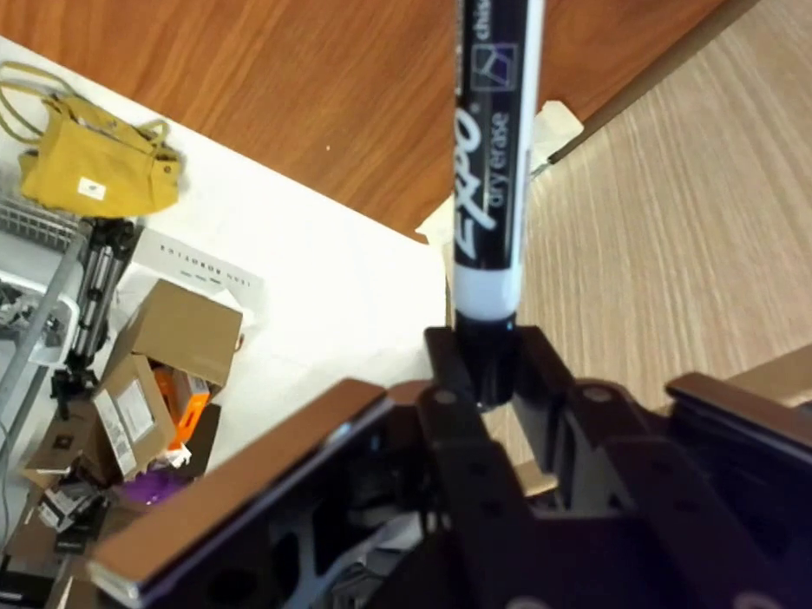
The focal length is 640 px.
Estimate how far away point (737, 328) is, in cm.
20.6
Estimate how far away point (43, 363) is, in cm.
153.5
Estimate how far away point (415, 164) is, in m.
0.34
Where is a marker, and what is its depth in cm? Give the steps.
Pixel: (490, 174)
Edges: (454, 194), (526, 196)
Apparent size = sqrt((526 - 454)^2 + (196 - 194)^2) = 72 px
Actual size: about 1.5 cm
Distance from the camera = focal length * actual size / apparent size = 640 * 1.5 / 72 = 13.3 cm
